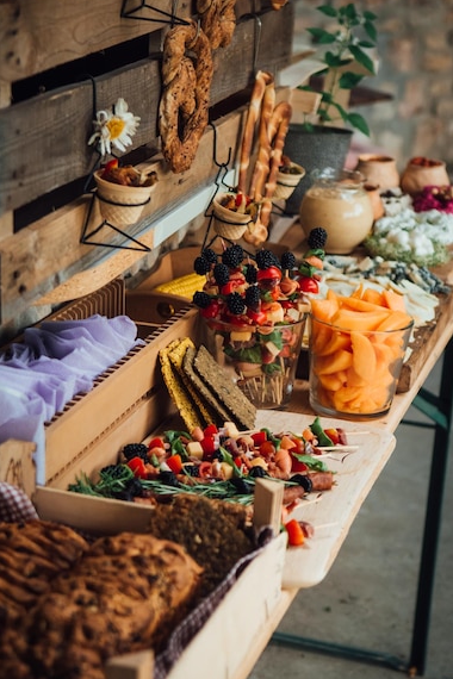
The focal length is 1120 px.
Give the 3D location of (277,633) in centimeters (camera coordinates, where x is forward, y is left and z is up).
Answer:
(410, -18, -107)

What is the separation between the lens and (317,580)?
202 centimetres

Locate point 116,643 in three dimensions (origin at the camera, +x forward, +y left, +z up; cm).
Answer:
(156, 15, -42)

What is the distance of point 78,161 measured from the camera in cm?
229

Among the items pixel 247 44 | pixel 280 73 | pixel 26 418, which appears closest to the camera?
pixel 26 418

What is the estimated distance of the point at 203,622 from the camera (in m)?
1.68

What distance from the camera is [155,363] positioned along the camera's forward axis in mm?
2580

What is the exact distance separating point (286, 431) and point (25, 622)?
112 cm

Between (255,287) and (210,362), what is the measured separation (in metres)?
0.20

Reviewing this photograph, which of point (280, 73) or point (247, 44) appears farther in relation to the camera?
point (280, 73)

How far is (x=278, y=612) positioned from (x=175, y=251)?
1566mm

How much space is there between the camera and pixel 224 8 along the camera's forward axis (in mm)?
2948

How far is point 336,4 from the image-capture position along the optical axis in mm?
8364

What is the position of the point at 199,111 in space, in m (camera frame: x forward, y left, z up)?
(2.82, 0.07, 0.57)

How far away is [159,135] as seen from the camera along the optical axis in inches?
108

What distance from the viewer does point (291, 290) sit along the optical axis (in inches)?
107

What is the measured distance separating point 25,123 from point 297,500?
35.8 inches

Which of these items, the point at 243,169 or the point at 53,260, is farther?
the point at 243,169

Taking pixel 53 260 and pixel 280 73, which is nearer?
pixel 53 260

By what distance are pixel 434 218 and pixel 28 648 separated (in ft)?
8.84

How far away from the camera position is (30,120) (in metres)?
2.06

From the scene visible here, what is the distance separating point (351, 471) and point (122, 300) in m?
0.85

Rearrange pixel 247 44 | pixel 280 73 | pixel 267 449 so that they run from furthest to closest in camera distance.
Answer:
pixel 280 73 → pixel 247 44 → pixel 267 449
